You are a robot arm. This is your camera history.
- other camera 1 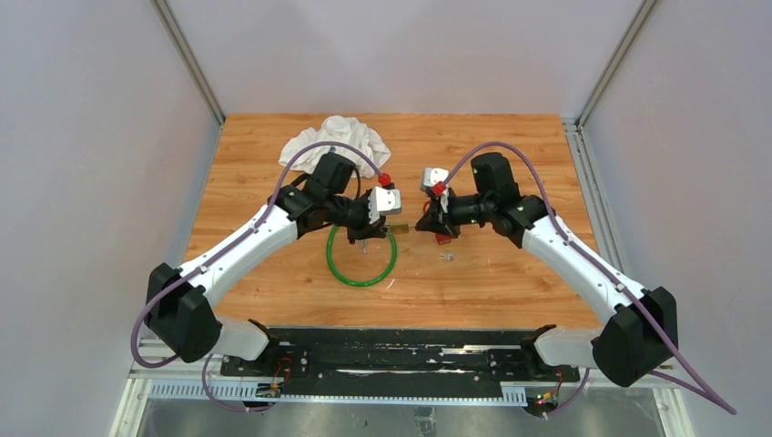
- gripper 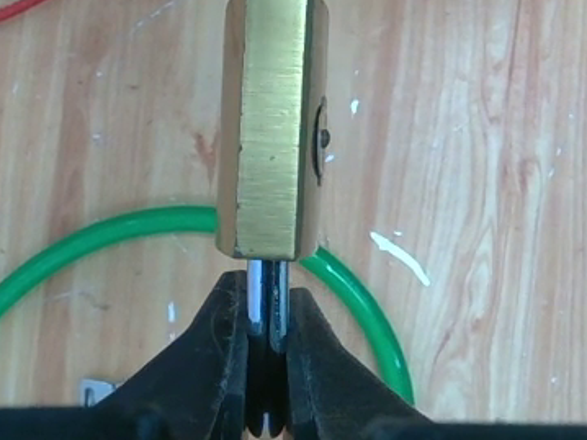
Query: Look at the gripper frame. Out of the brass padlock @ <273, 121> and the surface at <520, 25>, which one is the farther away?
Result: surface at <520, 25>
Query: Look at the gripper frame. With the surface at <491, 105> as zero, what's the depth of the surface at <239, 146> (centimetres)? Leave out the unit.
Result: -22.5
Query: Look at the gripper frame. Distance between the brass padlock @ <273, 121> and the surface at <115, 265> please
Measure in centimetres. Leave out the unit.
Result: 24.2
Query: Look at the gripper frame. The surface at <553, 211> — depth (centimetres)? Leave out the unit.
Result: 32.0
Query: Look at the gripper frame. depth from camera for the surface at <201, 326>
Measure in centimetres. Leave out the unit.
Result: 11.3
